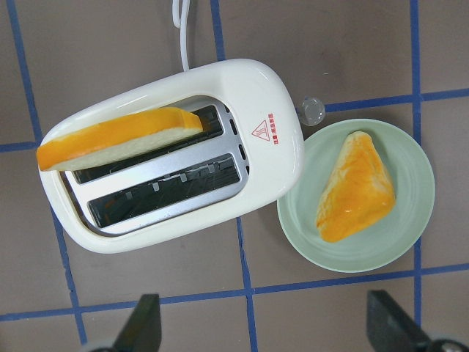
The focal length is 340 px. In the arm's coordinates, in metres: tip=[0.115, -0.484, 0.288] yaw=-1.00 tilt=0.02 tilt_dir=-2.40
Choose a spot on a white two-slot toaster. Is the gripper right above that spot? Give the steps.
White two-slot toaster: pixel (158, 196)
Where the gripper would land: (244, 190)
Error right in the picture ≈ -0.082 m
Error up in the picture ≈ 0.021 m
Picture right, in the arm's axes = (cos(yaw), sin(yaw)) = (cos(-1.00), sin(-1.00)) = (0.540, -0.841)
Picture up, in the arm's axes = (-sin(yaw), cos(yaw)) = (0.841, 0.540)
Move = error right × picture right + error up × picture up = -0.082 × (0.540, -0.841) + 0.021 × (0.841, 0.540) = (-0.027, 0.080) m
Target = tip + move = (0.115, -0.484) + (-0.027, 0.080) = (0.088, -0.404) m
Length of the move = √((-0.027)² + 0.080²) = 0.084 m
Lined up (within 0.02 m)? 0.084 ≥ 0.02, so no
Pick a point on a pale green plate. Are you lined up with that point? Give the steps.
Pale green plate: pixel (378, 245)
Where the gripper would land: (244, 190)
Error right in the picture ≈ 0.177 m
Error up in the picture ≈ -0.077 m
Picture right, in the arm's axes = (cos(yaw), sin(yaw)) = (cos(-1.00), sin(-1.00)) = (0.540, -0.841)
Picture up, in the arm's axes = (-sin(yaw), cos(yaw)) = (0.841, 0.540)
Move = error right × picture right + error up × picture up = 0.177 × (0.540, -0.841) + (-0.077) × (0.841, 0.540) = (0.031, -0.190) m
Target = tip + move = (0.115, -0.484) + (0.031, -0.190) = (0.146, -0.674) m
Length of the move = √(0.031² + (-0.190)²) = 0.193 m
Lined up (within 0.02 m)? 0.193 ≥ 0.02, so no
